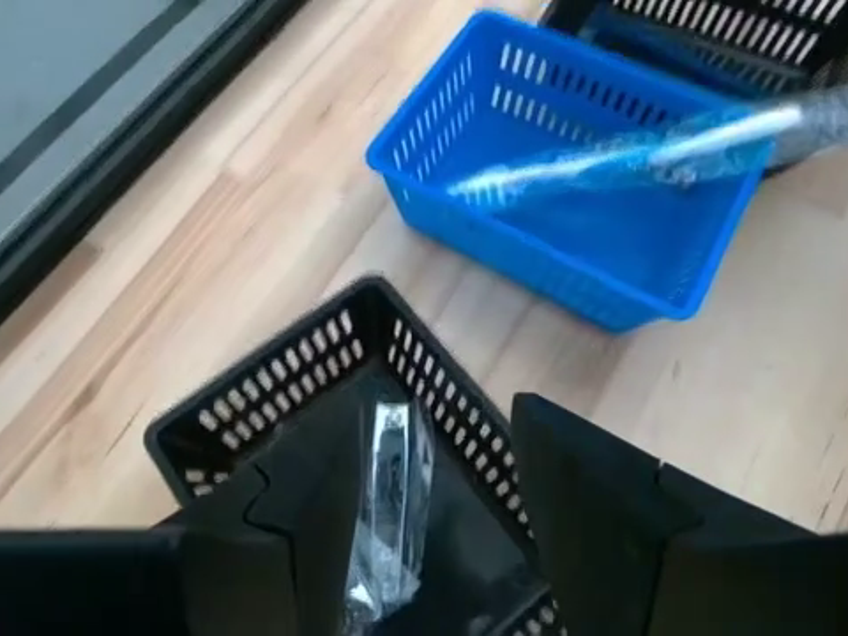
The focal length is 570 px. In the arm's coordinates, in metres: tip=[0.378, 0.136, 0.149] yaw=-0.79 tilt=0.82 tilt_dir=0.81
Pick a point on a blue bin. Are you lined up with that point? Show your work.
Blue bin: at (522, 94)
Where the gripper would land if lowered straight down: (426, 527)
Offset right in the image ≈ 0.059 m
Offset up in the image ≈ 0.217 m
Image right, in the arm's axes = (cos(yaw), sin(yaw)) = (cos(-0.79), sin(-0.79)) = (0.704, -0.710)
Image up, in the arm's axes = (-sin(yaw), cos(yaw)) = (0.710, 0.704)
Move = offset right × image right + offset up × image up = 0.059 × (0.704, -0.710) + 0.217 × (0.710, 0.704) = (0.196, 0.111) m
New position = tip + move = (0.378, 0.136) + (0.196, 0.111) = (0.574, 0.247) m
Distance to move = √(0.196² + 0.111²) = 0.225 m
Lined up (within 0.02 m)? 0.225 ≥ 0.02, so no
